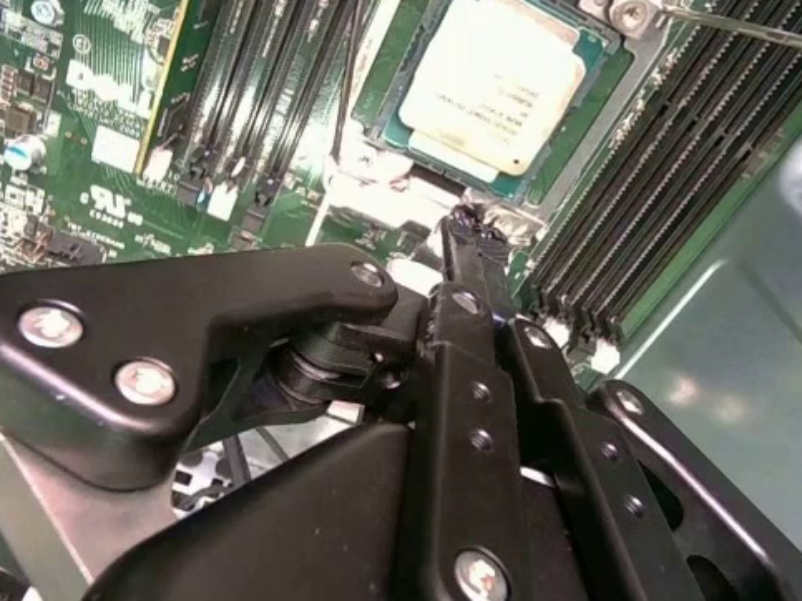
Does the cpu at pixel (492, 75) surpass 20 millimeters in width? Yes.
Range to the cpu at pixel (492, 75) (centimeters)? 18.1 centimeters.
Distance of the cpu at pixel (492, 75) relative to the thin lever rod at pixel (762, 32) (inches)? 2.7 inches.
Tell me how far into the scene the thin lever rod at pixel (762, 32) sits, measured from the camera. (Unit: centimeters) 13.4 centimeters.
